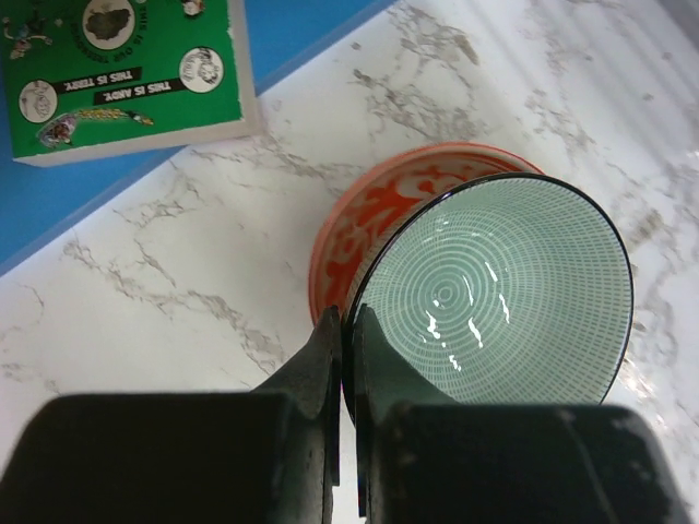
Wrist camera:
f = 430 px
Compared with the fingertips, the pale green bowl at 500,289 sits off to the side by 6.0cm right.
Depth-wise, along the approach, the red-patterned bowl at 416,166 lies in front of the fingers by 5.9cm.
Measured sideways from the fingers, the position of the green printed card is 12.5cm left.
